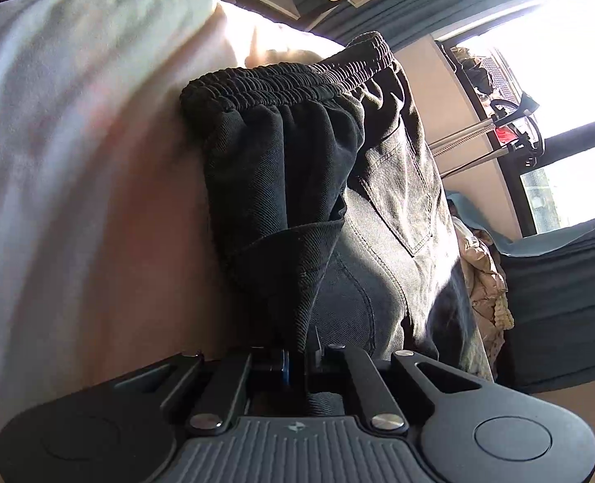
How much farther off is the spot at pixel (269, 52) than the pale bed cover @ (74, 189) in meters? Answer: 0.181 metres
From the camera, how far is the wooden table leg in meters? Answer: I can't spot any wooden table leg.
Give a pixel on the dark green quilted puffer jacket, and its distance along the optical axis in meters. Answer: I don't see any dark green quilted puffer jacket in this image.
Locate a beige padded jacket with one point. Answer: (486, 280)
